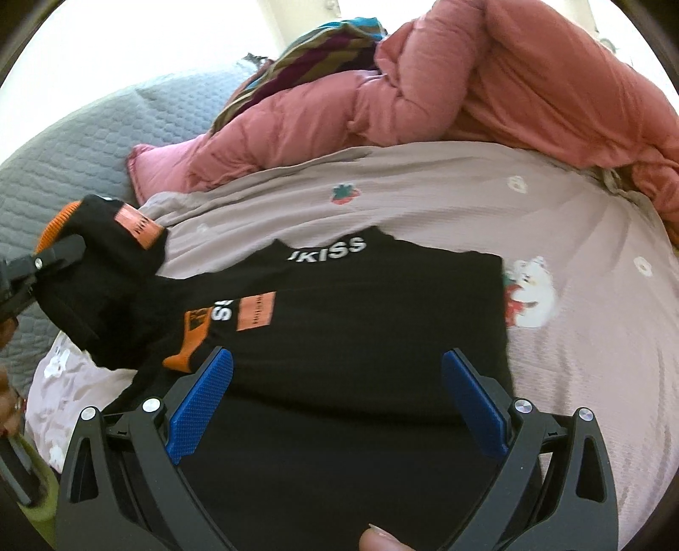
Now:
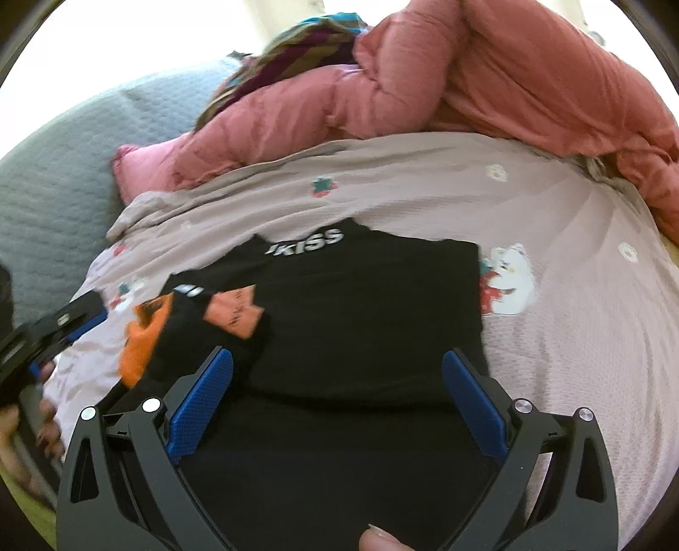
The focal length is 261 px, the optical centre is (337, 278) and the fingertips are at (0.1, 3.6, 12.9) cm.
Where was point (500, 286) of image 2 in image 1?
[523, 299]
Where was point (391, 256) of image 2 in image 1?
[414, 267]
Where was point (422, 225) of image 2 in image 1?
[446, 235]
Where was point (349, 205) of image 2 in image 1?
[373, 213]
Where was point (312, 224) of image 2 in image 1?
[335, 231]
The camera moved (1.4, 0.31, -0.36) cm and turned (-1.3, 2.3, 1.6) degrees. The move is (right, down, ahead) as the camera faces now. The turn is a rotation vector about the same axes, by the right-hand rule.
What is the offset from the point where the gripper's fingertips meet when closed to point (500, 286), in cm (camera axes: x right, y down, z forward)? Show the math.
In image 1: (523, 299)
Lens distortion: too large to triangulate
Estimated depth ~ 21.2 cm
Right of the camera ~ 15.5 cm
Down from the camera ~ 0.7 cm
Offset = (right, down, depth) - fingertips = (15.5, 0.7, 21.2) - (0.1, 3.6, 12.9) = (15.4, -2.9, 8.3) cm
Between the fingers? no
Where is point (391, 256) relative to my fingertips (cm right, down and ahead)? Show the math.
In image 1: (414, 267)
Lens distortion: too large to triangulate
Estimated depth ~ 26.3 cm
Right of the camera ~ 5.6 cm
Down from the camera ~ -2.3 cm
Offset = (right, down, depth) - fingertips = (5.6, -2.3, 26.3) - (0.1, 3.6, 12.9) = (5.5, -5.9, 13.4) cm
Between the fingers? no
